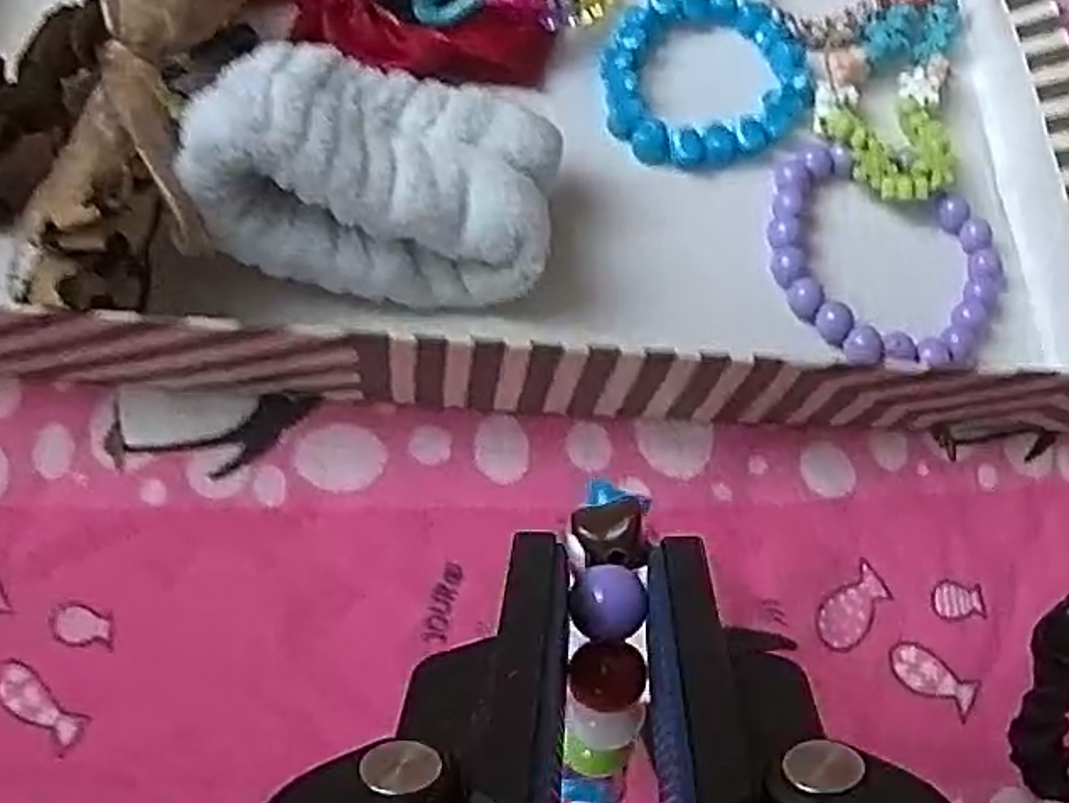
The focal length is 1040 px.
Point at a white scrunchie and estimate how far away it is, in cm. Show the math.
Location: (344, 176)
Edge pixels: (183, 130), (549, 227)
Apparent size = √((549 - 183)² + (227 - 130)²) = 379 px
Actual size ≈ 8.0 cm
Depth = focal length × actual size / apparent size = 1040 × 8.0 / 379 = 22.0 cm
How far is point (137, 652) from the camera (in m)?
0.191
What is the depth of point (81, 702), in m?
0.184
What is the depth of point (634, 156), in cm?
26.7
